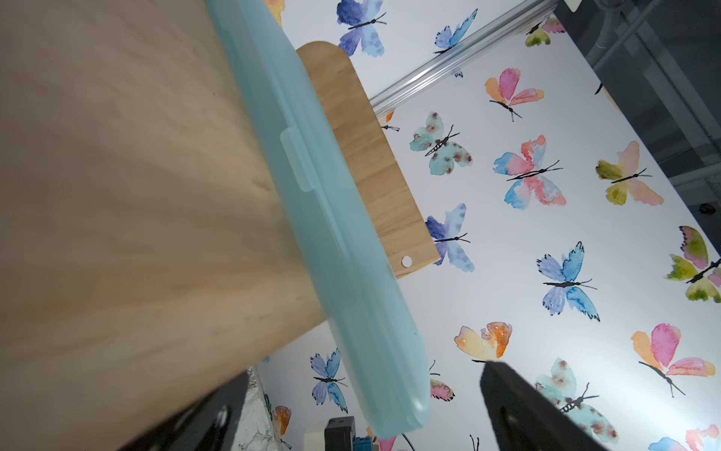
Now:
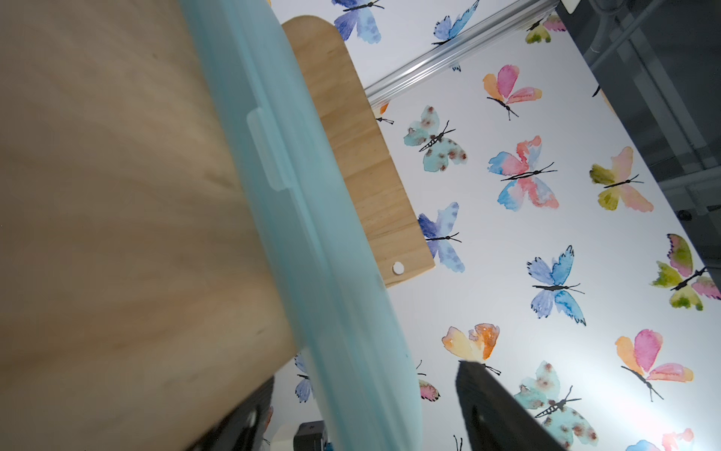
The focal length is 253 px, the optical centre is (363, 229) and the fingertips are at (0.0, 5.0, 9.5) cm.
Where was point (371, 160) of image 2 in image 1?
[379, 165]
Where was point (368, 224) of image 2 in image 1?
[378, 222]
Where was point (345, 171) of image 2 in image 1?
[356, 176]
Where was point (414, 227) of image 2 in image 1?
[420, 224]
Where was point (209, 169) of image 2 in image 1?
[254, 177]
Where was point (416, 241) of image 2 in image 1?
[422, 236]
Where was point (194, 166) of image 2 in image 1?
[245, 176]
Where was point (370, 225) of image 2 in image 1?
[380, 224]
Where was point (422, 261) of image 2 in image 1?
[427, 253]
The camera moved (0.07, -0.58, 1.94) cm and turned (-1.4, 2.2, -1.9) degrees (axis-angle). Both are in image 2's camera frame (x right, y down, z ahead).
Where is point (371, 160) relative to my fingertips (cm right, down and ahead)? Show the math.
Match in image 1: (379, 165)
Lens distortion: small
Corrected for the turn = (379, 165) rotated by (1.4, -2.2, 1.9) degrees = (372, 159)
Disparity in x = 372 − 371 = 1 px, too small to triangulate
Depth by eye ≈ 17.8 cm
Right of the camera ≈ 0.5 cm
Down from the camera ≈ -4.6 cm
From the fingertips = (right, down, depth) − fingertips = (0.5, -4.6, 17.8) − (0.0, 5.0, 9.5) = (0.5, -9.6, 8.3) cm
Would closing now pinch that exact spot? no
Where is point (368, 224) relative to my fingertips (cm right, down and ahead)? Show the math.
Match in image 1: (378, 222)
Lens distortion: small
Corrected for the turn = (378, 222) rotated by (1.4, -2.2, 1.9) degrees = (369, 216)
Disparity in y = 216 − 224 = -8 px, too small to triangulate
Depth by eye ≈ 17.1 cm
Right of the camera = (x − centre x) × depth / focal length = (368 − 363) × 17.1 / 253 = 0.3 cm
Down from the camera = (y − centre y) × depth / focal length = (224 − 229) × 17.1 / 253 = -0.3 cm
From the fingertips = (right, down, depth) − fingertips = (0.3, -0.3, 17.1) − (0.0, 5.0, 9.5) = (0.3, -5.3, 7.6) cm
Would closing now pinch that exact spot? no
